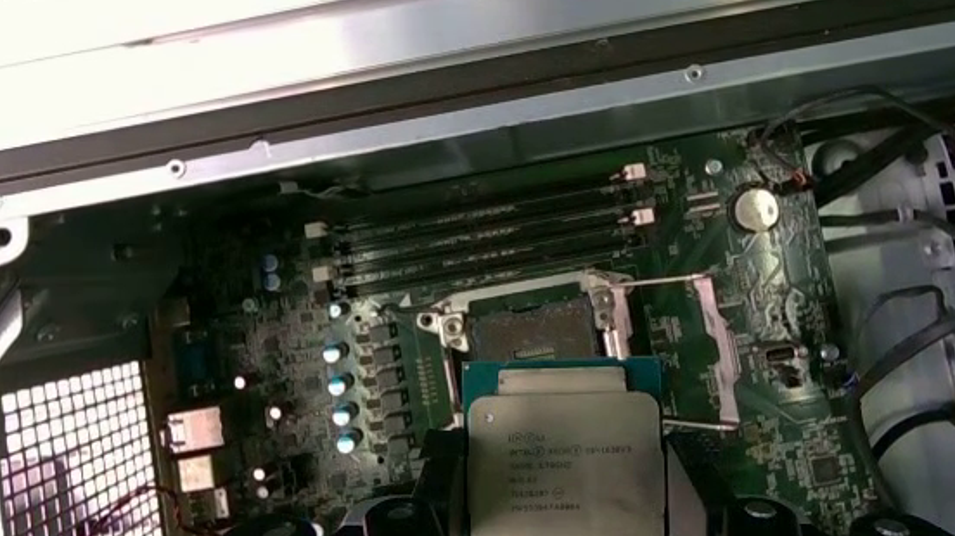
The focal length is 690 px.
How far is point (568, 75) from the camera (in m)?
0.179
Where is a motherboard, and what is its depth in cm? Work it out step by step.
Position in the image: (343, 301)
Opposite edges: (173, 331), (838, 331)
Span in pixels = 838 - 173 = 665 px
Real span ≈ 30.6 cm
Distance from the camera = focal length · real span / span in pixels = 690 · 30.6 / 665 = 31.8 cm
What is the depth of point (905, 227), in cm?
33.4
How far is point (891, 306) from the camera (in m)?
0.331
